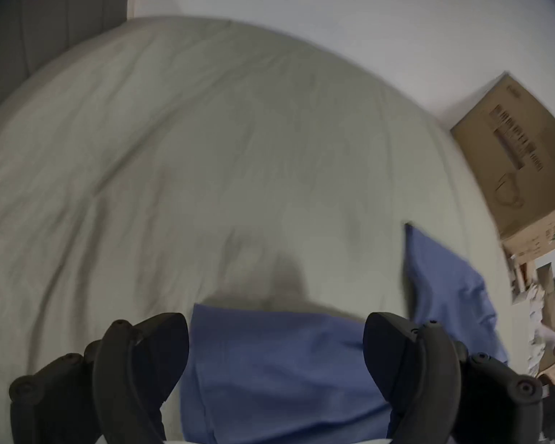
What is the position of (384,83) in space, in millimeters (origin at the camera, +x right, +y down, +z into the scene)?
(376, -491, 555)

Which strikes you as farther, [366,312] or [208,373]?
[366,312]

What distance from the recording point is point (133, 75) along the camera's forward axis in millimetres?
198

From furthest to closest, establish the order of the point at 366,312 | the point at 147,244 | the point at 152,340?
1. the point at 366,312
2. the point at 147,244
3. the point at 152,340

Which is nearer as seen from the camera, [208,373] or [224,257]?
[208,373]

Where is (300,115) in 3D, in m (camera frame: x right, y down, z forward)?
(0.031, -0.142, 0.251)

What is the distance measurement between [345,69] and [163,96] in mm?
500

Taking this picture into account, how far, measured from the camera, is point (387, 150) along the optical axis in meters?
0.293

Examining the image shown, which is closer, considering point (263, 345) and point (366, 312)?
point (263, 345)

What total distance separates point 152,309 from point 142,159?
126 millimetres

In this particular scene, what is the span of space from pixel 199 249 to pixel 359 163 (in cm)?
21.5

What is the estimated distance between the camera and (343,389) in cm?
12.0

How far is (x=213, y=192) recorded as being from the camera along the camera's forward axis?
160mm

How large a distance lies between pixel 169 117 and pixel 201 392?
0.245 m

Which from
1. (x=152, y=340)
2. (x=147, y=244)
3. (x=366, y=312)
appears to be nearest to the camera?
(x=152, y=340)

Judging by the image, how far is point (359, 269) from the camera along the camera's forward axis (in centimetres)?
17.2

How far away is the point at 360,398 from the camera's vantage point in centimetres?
11.8

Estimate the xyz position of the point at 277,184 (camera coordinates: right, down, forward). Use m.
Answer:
(0.000, -0.034, 0.184)

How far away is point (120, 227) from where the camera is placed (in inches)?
4.79

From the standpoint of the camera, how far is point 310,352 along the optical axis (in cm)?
12.7

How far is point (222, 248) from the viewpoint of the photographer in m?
0.142

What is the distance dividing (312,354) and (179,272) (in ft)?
0.360
